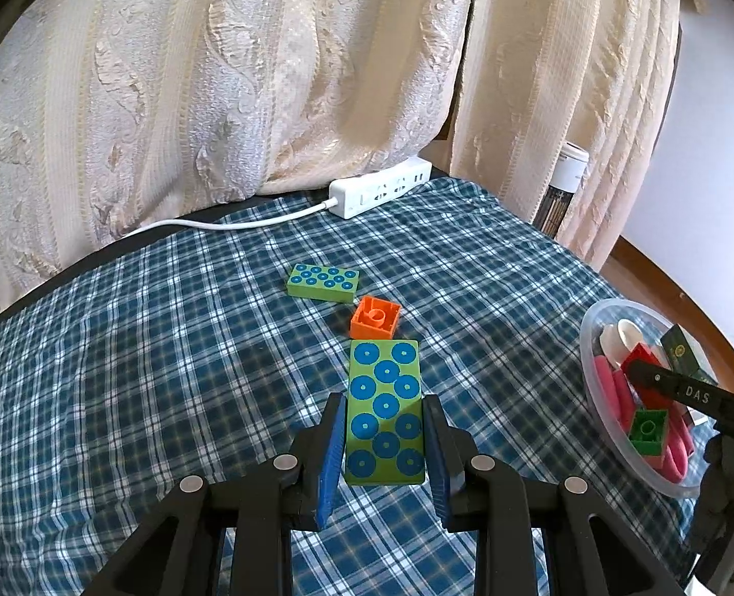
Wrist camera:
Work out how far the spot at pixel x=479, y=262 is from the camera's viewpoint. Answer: 33.9 cm
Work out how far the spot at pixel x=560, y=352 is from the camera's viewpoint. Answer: 24.9 cm
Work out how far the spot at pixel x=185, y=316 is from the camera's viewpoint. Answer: 25.5 cm
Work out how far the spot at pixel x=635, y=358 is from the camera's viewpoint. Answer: 19.7 cm
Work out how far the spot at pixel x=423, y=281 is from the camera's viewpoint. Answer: 30.6 cm
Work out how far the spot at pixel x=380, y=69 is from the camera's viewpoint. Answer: 32.7 cm
